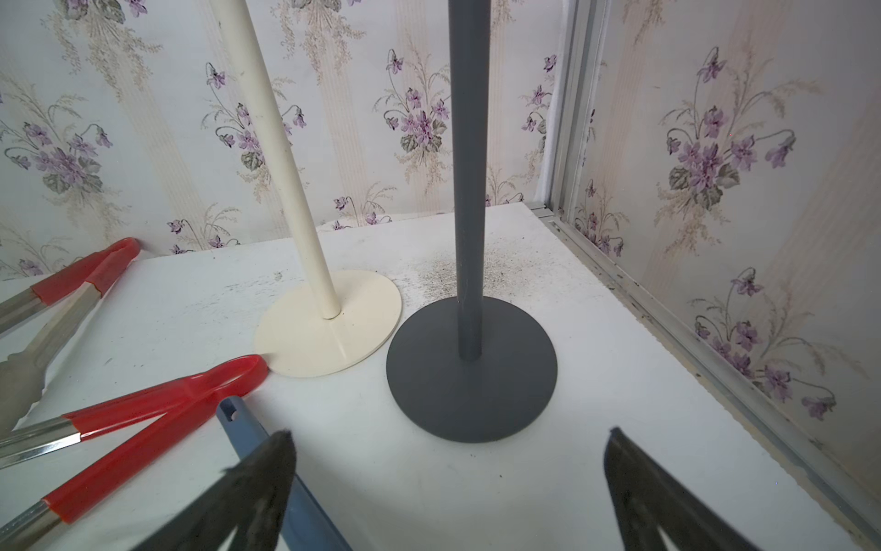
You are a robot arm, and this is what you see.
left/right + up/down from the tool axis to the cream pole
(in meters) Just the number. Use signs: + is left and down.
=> 0.122, -0.060
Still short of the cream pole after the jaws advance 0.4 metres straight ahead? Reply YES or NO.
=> NO
